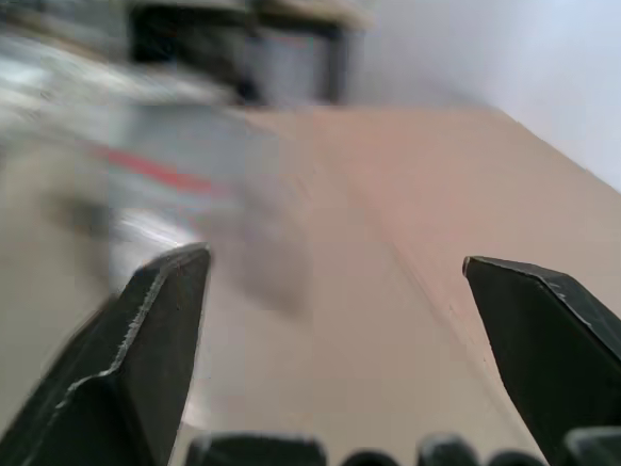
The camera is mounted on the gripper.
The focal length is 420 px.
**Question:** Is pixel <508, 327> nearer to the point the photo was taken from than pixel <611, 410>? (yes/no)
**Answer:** No.

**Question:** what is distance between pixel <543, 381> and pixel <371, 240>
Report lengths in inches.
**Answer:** 13.8 inches.

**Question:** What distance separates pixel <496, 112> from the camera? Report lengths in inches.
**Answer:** 32.3 inches.

